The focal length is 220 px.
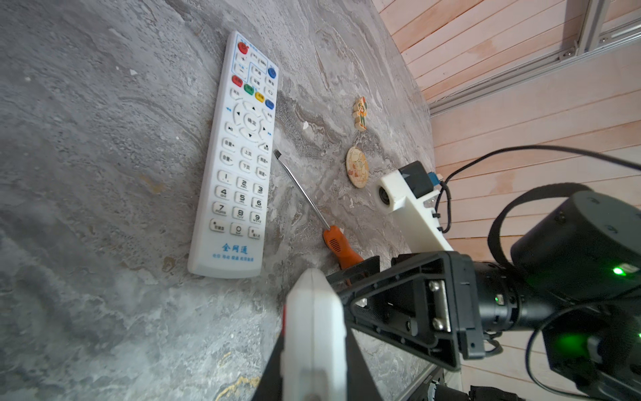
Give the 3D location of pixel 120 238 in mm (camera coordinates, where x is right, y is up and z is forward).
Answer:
(-109, -16, 126)

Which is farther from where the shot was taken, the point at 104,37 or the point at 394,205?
the point at 394,205

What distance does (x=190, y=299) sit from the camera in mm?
149

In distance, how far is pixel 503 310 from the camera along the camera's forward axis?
179mm

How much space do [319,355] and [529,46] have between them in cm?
93.2

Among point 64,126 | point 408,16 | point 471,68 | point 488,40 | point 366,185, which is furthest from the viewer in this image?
point 471,68

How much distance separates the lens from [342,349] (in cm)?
6.5

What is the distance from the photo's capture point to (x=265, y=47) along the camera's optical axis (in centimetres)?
22.9

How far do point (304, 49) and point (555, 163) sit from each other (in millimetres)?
755

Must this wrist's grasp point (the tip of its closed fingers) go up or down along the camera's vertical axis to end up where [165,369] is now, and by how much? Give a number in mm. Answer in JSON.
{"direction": "down", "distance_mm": 40}

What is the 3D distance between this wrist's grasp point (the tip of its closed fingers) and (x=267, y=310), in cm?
11.0

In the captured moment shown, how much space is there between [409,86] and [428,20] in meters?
0.137

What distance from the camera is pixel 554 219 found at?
162 mm

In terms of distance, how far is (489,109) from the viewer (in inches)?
28.85

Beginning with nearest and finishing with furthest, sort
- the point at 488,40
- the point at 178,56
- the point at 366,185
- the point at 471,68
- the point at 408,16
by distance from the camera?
the point at 178,56 → the point at 366,185 → the point at 408,16 → the point at 488,40 → the point at 471,68

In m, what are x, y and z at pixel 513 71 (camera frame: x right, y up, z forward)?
(0.604, 0.385, 0.680)

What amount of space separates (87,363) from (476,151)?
0.932 metres

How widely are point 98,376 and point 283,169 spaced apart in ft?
0.587

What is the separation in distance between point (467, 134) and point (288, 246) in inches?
32.16

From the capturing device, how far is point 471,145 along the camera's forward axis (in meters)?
0.750

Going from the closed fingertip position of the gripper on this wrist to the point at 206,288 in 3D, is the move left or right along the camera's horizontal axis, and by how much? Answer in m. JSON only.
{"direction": "left", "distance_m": 0.074}

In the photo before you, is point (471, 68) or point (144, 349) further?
point (471, 68)

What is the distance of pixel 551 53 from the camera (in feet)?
2.058

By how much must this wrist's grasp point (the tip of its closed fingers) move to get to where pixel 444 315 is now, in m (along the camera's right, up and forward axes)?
(0.082, -0.012, 0.045)

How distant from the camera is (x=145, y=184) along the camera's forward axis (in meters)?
0.138

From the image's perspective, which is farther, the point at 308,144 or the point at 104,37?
the point at 308,144

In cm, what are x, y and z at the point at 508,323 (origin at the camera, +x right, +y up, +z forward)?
(15.9, -8.8, 18.2)
